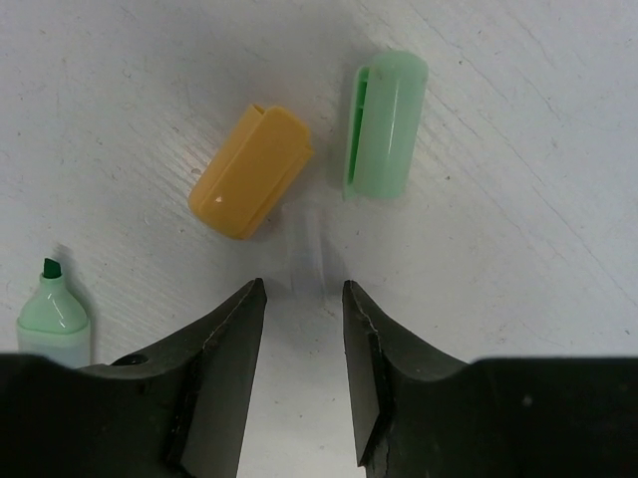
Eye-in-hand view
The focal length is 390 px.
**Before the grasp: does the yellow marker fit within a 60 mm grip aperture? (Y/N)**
Y

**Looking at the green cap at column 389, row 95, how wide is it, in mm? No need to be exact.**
19 mm or so.

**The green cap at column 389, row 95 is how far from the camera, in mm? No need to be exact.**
It's roughly 107 mm from the lens.

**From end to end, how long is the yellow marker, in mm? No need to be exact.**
Somewhere around 42 mm.

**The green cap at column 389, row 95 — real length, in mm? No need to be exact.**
That's around 41 mm.

